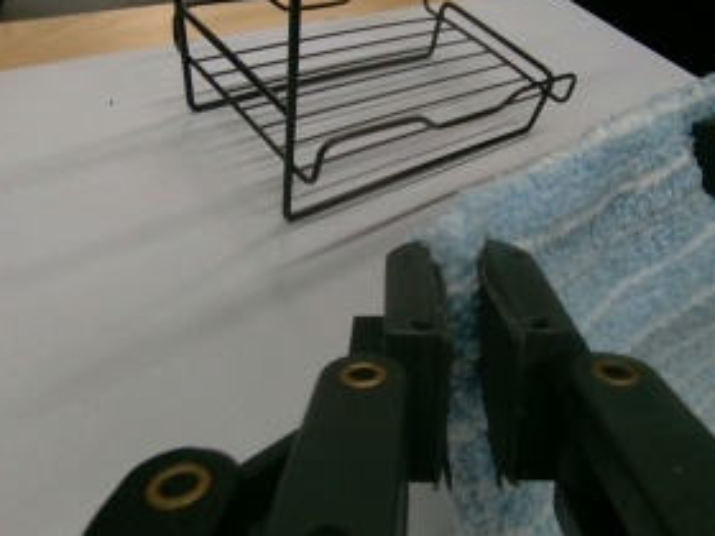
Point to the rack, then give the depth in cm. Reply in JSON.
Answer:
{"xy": [366, 80], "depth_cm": 38.9}

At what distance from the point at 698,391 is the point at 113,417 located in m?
0.198

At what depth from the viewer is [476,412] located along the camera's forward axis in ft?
0.307

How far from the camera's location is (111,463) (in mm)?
196

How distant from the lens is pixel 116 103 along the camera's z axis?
327mm

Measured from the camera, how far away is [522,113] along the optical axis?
395 mm

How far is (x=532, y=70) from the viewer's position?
442mm

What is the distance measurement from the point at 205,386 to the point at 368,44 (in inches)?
12.07

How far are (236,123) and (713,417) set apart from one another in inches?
11.06

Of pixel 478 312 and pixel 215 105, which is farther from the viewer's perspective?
pixel 215 105

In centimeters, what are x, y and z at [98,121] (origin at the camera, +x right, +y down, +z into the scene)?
(-14.3, -8.1, 31.4)

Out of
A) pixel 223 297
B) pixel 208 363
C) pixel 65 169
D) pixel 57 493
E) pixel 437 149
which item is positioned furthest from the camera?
pixel 437 149

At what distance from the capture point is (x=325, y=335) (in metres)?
0.242

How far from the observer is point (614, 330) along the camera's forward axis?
5.65 inches

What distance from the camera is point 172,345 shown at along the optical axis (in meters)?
0.229

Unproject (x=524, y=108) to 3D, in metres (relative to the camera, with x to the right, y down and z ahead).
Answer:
(0.124, -0.118, 0.399)

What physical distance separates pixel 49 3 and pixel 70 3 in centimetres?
5.0
